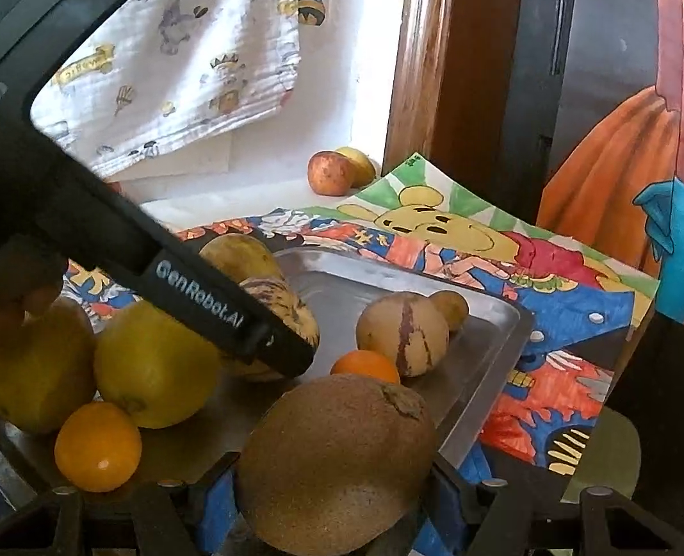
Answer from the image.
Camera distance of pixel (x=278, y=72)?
approx. 56 cm
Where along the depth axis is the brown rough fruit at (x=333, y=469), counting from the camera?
approx. 10 cm
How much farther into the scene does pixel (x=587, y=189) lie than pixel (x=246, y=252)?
approx. 43 cm
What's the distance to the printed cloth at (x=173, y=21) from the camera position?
approx. 45 cm
